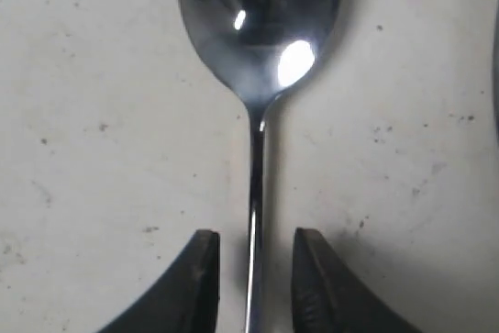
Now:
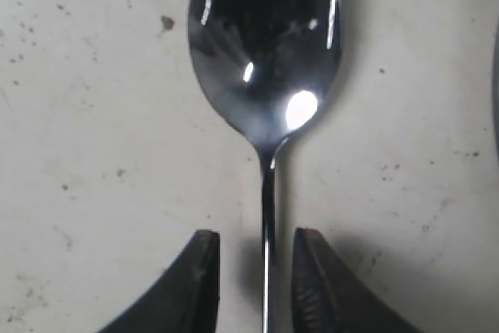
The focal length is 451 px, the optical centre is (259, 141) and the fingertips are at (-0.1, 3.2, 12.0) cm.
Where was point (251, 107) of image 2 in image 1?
[242, 60]
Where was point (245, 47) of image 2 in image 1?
out of view
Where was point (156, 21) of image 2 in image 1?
out of view
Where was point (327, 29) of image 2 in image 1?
out of view
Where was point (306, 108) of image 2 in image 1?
[301, 63]
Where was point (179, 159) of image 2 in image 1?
[165, 114]
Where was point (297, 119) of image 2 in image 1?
[290, 75]
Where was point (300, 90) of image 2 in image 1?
[294, 41]
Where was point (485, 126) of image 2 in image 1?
[483, 88]
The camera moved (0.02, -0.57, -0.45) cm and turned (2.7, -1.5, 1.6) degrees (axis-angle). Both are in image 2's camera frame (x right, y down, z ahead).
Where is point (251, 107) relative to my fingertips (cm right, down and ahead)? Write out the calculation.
Match in image 1: (242, 60)
Lens distortion: small
Corrected for the turn = (242, 60) rotated by (-2.7, 1.5, -1.6) degrees = (252, 82)
Disparity in y = 82 - 107 = -25 px
Pixels from centre = 82 - 141 = -59 px
Depth = (focal length * move down - pixels from centre * move ahead) / disparity = (451 * (-0.57) - (-59) * (-0.45)) / (-25) = (-257.07 - 26.55) / (-25) = -283.62 / (-25) = 11.3 cm
Right of the camera = (x - centre x) * depth / focal length = (251 - 259) * 11.3 / 451 = -0.2 cm
Down from the camera = (y - centre y) * depth / focal length = (107 - 141) * 11.3 / 451 = -0.9 cm
From the fingertips = (right, down, depth) - fingertips = (-0.2, -0.9, 11.3) - (-0.1, 3.2, 12.0) = (-0.1, -4.1, -0.7) cm
Between the fingers? no
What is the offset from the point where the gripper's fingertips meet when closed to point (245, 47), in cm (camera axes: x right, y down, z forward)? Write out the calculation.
Match in image 1: out of view, so can't triangulate
Depth by eye ~ 11.0 cm
Right of the camera = (x - centre x) * depth / focal length = (245 - 259) * 11.0 / 451 = -0.3 cm
Down from the camera = (y - centre y) * depth / focal length = (47 - 141) * 11.0 / 451 = -2.3 cm
From the fingertips = (right, down, depth) - fingertips = (-0.3, -2.3, 11.0) - (-0.1, 3.2, 12.0) = (-0.2, -5.5, -1.0) cm
Between the fingers? no
